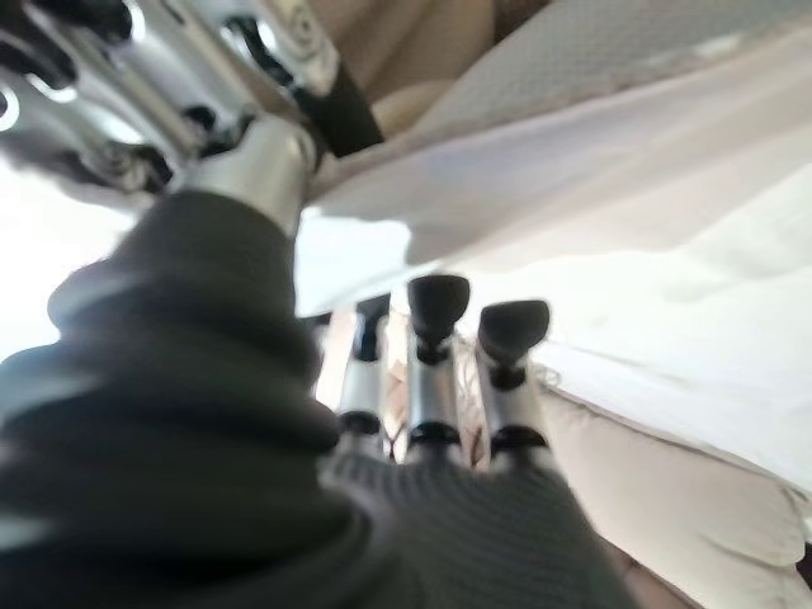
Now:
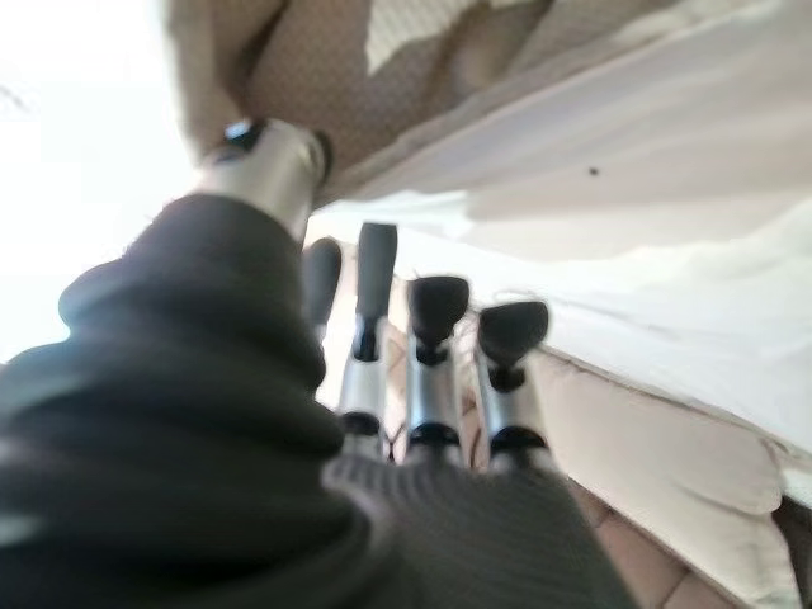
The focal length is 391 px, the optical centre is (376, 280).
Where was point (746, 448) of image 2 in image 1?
[766, 497]
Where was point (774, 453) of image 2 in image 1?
[795, 502]
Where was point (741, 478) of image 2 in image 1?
[763, 528]
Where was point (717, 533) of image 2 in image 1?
[743, 586]
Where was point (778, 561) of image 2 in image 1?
out of view
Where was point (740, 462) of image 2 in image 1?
[761, 511]
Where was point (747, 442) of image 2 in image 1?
[767, 491]
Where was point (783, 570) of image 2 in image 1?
out of view
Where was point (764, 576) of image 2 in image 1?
out of view
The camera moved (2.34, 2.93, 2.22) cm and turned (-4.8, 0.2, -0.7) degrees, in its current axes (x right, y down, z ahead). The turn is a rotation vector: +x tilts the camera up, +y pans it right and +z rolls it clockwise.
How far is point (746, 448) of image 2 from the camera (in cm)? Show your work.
In image 1: (766, 497)
Lens distortion: too large to triangulate
Estimated depth ≈ 64.4 cm
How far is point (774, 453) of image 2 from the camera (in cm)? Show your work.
In image 1: (795, 502)
Lens distortion: too large to triangulate
Estimated depth ≈ 62.3 cm
